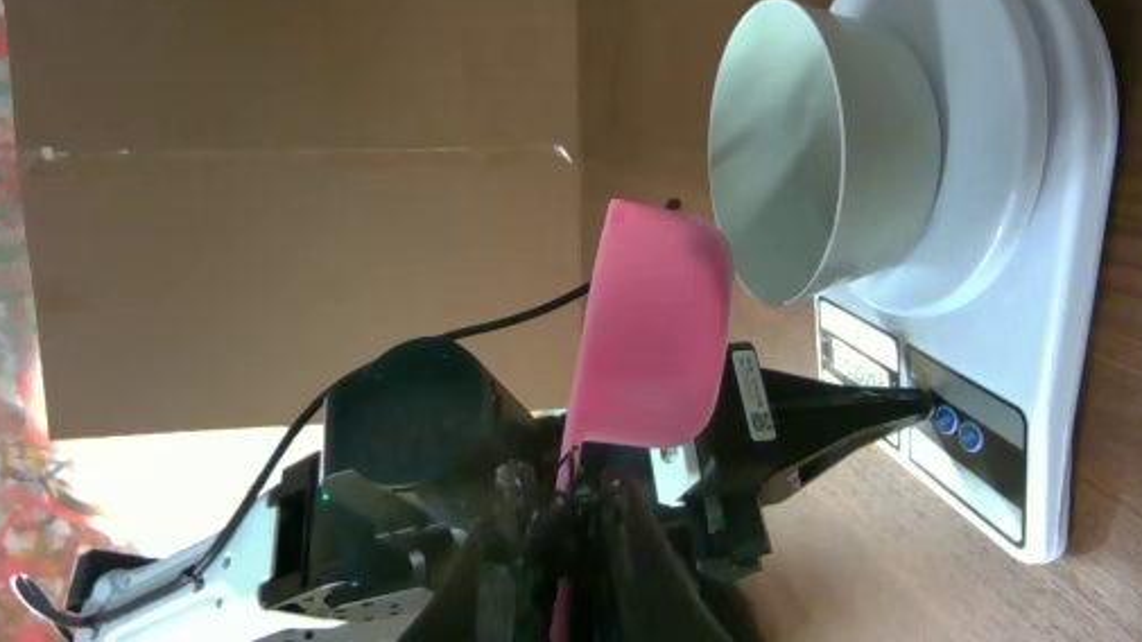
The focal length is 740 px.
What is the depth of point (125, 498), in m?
2.142
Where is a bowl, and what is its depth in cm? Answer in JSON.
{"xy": [806, 197], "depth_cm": 33.9}
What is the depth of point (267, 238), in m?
1.033
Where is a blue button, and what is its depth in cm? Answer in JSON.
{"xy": [973, 437], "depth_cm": 27.7}
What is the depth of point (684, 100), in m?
0.644
